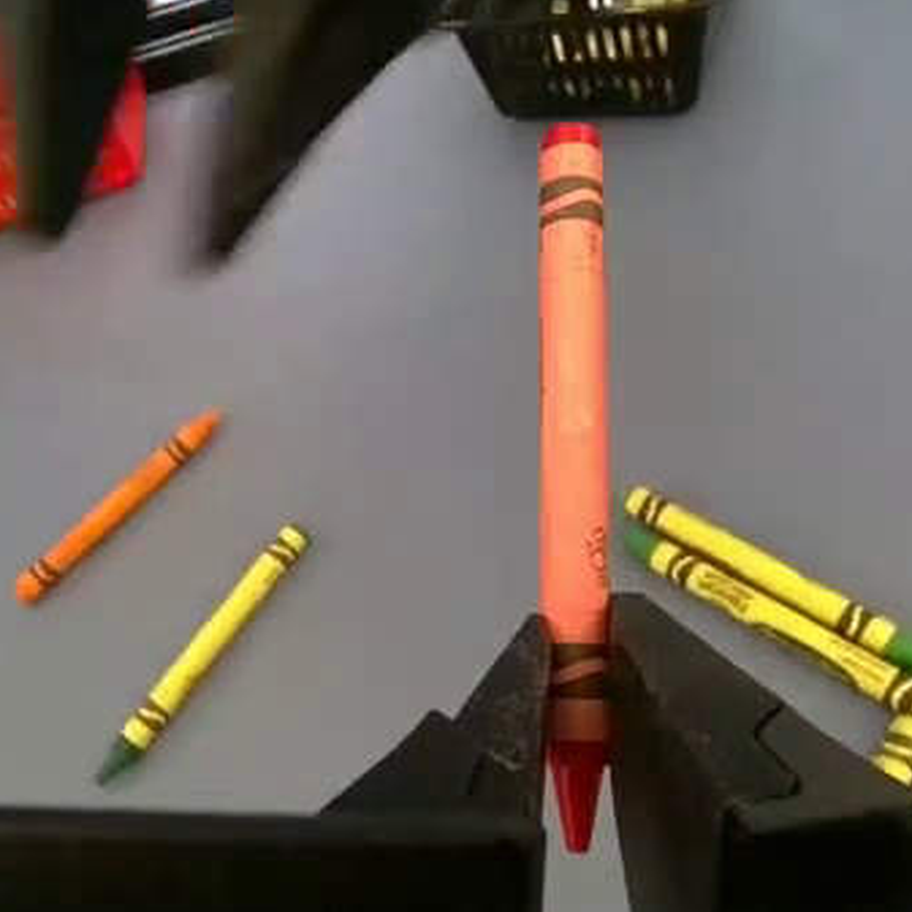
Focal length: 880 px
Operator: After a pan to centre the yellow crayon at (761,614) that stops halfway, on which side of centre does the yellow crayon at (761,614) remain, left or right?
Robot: Right.
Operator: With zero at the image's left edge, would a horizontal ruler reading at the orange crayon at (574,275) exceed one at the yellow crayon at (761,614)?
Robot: No.
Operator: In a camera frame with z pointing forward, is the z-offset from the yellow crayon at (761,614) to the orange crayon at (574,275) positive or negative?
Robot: Negative.
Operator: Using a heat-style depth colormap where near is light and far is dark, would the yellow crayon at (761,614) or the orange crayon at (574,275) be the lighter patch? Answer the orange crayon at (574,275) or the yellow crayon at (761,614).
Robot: The orange crayon.
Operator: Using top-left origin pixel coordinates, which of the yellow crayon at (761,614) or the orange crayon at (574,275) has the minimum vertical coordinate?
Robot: The orange crayon.
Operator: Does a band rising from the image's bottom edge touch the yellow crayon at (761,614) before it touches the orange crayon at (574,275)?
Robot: Yes.
